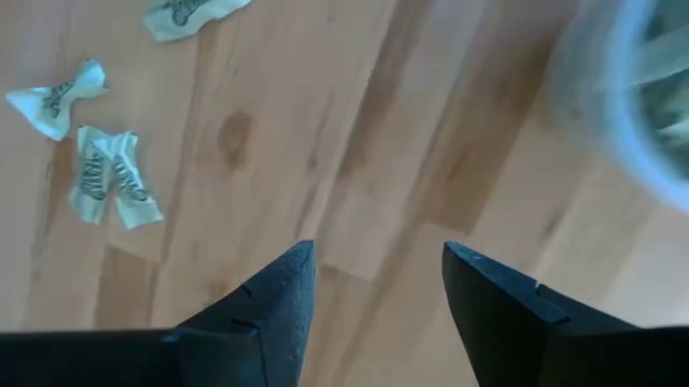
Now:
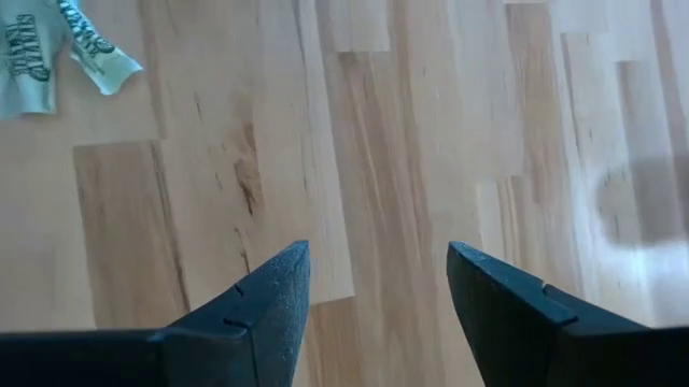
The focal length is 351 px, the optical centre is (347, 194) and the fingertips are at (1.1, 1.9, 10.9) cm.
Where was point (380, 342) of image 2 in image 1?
out of view
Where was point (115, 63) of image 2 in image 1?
[146, 208]
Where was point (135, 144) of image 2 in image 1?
[143, 260]
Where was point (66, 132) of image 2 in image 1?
[103, 235]
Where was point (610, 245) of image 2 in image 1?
out of view
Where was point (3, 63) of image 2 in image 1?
[77, 183]
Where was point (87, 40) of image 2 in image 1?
[129, 190]
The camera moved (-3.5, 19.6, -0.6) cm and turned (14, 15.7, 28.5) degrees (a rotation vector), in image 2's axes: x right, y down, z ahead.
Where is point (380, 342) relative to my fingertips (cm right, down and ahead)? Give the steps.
In image 1: out of view, so can't triangulate
Depth by eye ≈ 20.7 cm
Right of the camera = (x - centre x) · depth / focal length = (380 - 347) · 20.7 / 351 = 1.9 cm
Down from the camera = (y - centre y) · depth / focal length = (342 - 194) · 20.7 / 351 = 8.7 cm
From the fingertips = (right, down, depth) - fingertips = (1.9, 8.7, 20.7) - (1.1, 1.9, 10.9) = (0.8, 6.8, 9.8) cm
Would the fingertips close on that exact spot? no
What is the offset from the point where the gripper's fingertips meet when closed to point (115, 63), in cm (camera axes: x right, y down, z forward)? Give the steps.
In image 1: (146, 208)
Lens distortion: small
Corrected for the turn = (146, 208) rotated by (-14, -15.7, -28.5) degrees = (36, 465)
Shift in y = 465 - 63 = 402 px
Pixels from centre = 465 - 194 = 271 px
Depth = (focal length · move down - pixels from centre · move ahead) / shift = (351 · 19.6 - 271 · (-0.6)) / 402 = (6879.6 - (-162.6)) / 402 = 7042.2 / 402 = 17.5 cm
Right of the camera = (x - centre x) · depth / focal length = (115 - 347) · 17.5 / 351 = -11.6 cm
Down from the camera = (y - centre y) · depth / focal length = (63 - 194) · 17.5 / 351 = -6.5 cm
From the fingertips = (right, down, depth) - fingertips = (-11.6, -6.5, 17.5) - (1.1, 1.9, 10.9) = (-12.7, -8.4, 6.6) cm
Would the fingertips close on that exact spot? no
